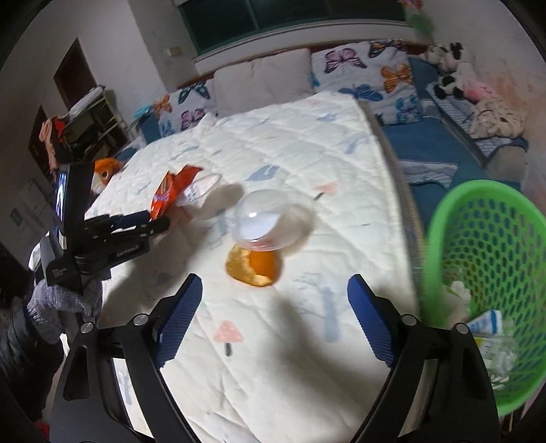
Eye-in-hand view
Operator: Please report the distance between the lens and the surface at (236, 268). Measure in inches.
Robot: 7.0
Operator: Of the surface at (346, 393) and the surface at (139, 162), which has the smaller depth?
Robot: surface at (346, 393)
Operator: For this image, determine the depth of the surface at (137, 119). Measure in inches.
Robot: 53.3
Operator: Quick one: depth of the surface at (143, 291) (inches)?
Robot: 8.2
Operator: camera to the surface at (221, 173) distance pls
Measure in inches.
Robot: 12.9
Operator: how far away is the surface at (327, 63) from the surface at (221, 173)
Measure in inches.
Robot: 36.9
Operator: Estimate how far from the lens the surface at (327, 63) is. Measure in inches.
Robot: 32.3
